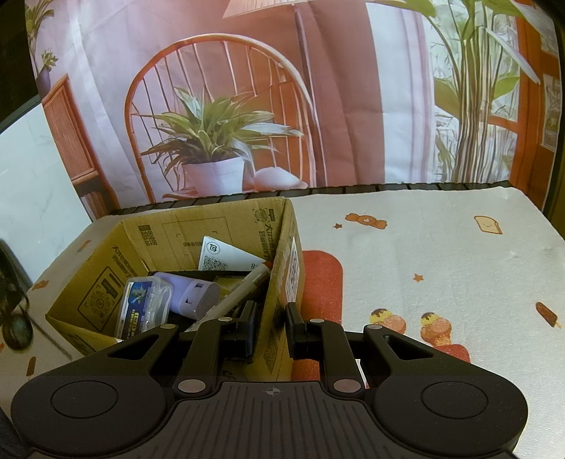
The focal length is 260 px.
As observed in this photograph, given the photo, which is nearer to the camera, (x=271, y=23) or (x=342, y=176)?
(x=271, y=23)

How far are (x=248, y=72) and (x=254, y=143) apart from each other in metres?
0.133

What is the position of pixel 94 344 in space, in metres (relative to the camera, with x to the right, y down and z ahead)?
(-0.111, 0.062, 0.134)

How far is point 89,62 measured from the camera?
0.387 m

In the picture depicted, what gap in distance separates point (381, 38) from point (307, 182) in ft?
0.981

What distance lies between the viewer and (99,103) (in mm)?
459

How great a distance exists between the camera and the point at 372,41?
0.289 meters

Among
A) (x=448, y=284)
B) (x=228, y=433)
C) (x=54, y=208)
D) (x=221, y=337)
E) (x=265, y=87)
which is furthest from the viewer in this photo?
(x=54, y=208)

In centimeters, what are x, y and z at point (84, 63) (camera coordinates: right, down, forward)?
(-43.2, -42.9, 38.8)

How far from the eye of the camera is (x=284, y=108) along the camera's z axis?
40.5 centimetres

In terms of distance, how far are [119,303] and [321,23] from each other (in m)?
0.466

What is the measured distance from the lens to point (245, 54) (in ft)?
1.155

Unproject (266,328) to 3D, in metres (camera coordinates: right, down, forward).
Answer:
(-0.002, 0.037, 0.117)

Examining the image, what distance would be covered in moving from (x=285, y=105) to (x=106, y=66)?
1.353 feet

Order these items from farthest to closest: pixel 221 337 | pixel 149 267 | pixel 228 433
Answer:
pixel 149 267 > pixel 221 337 > pixel 228 433

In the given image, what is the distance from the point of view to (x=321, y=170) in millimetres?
467

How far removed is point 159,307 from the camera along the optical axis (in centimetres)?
23.1

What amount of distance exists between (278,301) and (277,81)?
383mm

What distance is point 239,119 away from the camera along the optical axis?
1.438 ft

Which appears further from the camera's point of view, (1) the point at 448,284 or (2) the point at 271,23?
(2) the point at 271,23

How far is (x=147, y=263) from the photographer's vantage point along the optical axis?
0.988 feet

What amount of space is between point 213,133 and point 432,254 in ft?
1.383

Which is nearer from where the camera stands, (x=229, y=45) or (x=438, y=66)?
(x=438, y=66)
